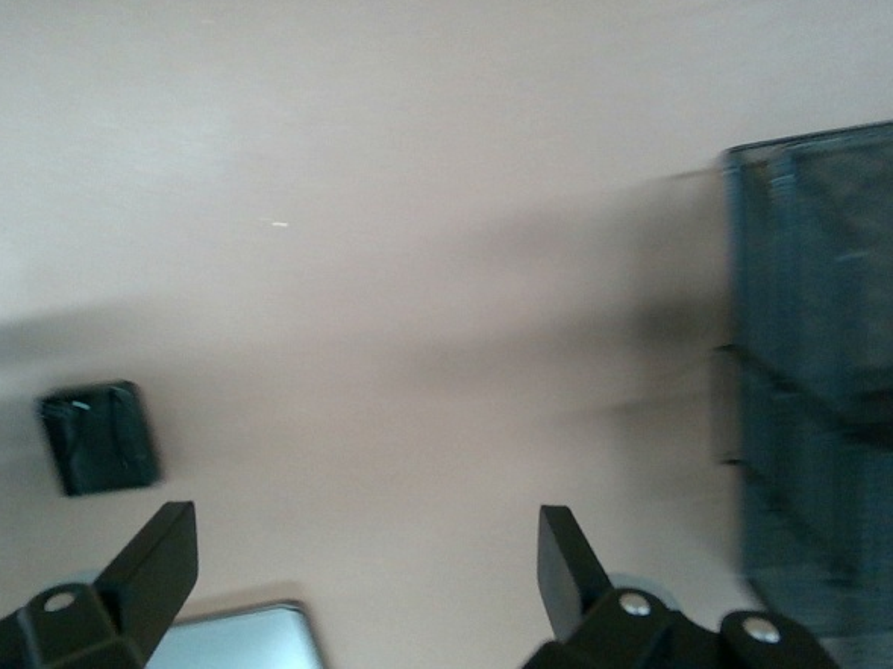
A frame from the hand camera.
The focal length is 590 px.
Left or right of the gripper: the basket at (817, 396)?
(A) left
(B) right
Answer: B
how far ahead along the gripper direction is the basket
(A) 15.2 cm
(B) 10.5 cm
Answer: A
What distance along the pointing axis separates the jaws from the black phone?
(A) 26.6 cm
(B) 42.4 cm
Answer: A
Operator question: is the black phone to the gripper's left in this view?
(A) No
(B) Yes
Answer: B
